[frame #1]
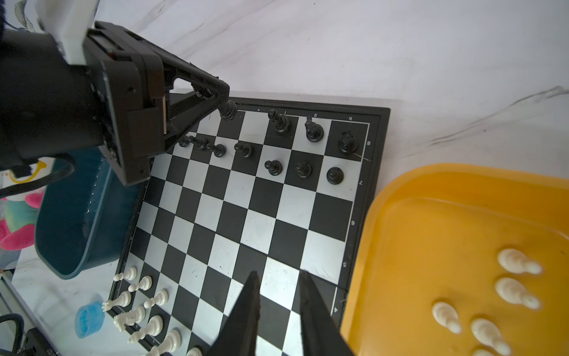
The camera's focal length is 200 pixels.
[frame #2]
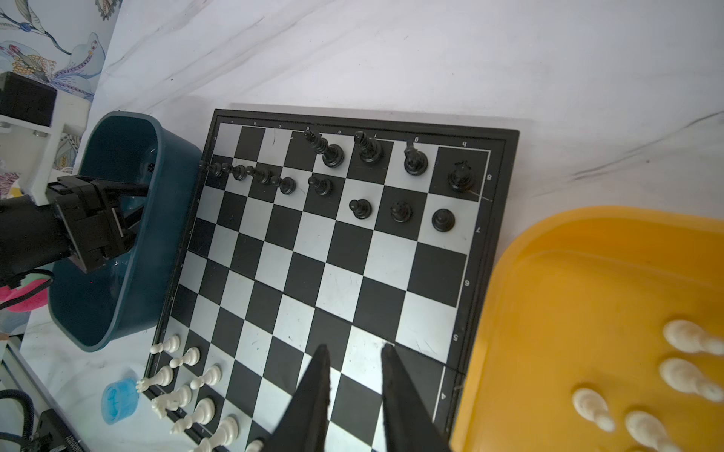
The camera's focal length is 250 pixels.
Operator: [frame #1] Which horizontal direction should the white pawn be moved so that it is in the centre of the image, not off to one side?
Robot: left
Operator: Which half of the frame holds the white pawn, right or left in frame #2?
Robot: right
